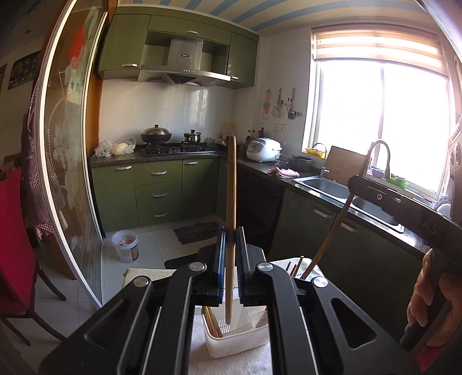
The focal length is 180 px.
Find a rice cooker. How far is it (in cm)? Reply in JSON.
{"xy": [262, 150], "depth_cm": 151.3}
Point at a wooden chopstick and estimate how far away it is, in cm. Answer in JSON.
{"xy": [230, 250], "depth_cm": 12.1}
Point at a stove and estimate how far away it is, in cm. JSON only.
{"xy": [185, 147], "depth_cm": 179.9}
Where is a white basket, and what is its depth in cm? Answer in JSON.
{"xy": [242, 337], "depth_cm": 18.8}
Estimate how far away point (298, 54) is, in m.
1.356
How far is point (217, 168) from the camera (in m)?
1.836
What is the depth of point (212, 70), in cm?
184.5
